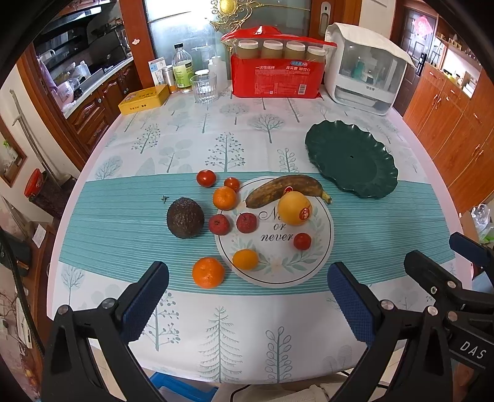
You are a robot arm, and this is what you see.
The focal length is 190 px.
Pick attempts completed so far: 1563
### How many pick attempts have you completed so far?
I have completed 1563 pick attempts so far.

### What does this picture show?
A kitchen table with a tree-patterned cloth holds assorted fruit and tomatoes on and around a printed plate, with black gripper fingers at the bottom edge.

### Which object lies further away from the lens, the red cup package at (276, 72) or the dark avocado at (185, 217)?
the red cup package

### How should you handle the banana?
Grip it gently around the middle with light force, since its brown patches suggest it is soft and could bruise or split.

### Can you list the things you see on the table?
There are oranges and other round fruit, small tomatoes, an avocado, a spotted banana, a printed plate, a dark green dish, a red pack of jars, a bottle, a glass, a yellow box and a white appliance.

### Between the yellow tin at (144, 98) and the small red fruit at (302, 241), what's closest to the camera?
the small red fruit

